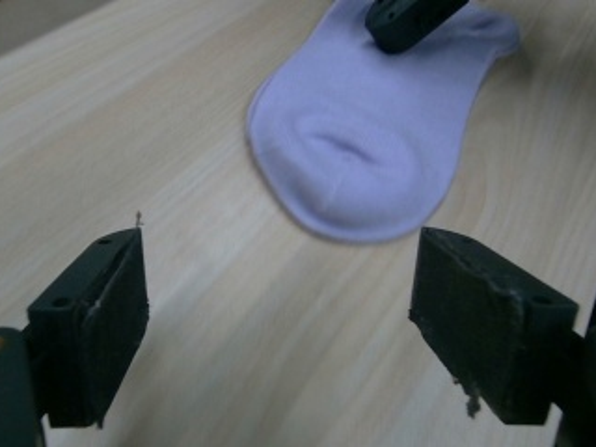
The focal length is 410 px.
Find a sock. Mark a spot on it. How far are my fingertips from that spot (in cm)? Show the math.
Where the fingertips would meet: at (284, 250), depth ≈ 11.4 cm
Sock: at (358, 116), depth ≈ 17.1 cm
Forward = object depth - fingertip depth = 17.1 - 11.4 = 5.7 cm
Right of the fingertips ≈ 3.6 cm
Down from the fingertips ≈ -5.3 cm
Straight-line distance = √(forward² + right² + down²) = √(5.7² + 3.6² + (-5.3)²) = 8.6 cm
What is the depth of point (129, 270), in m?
0.083
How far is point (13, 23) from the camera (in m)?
0.172
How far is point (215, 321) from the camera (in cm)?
12.3
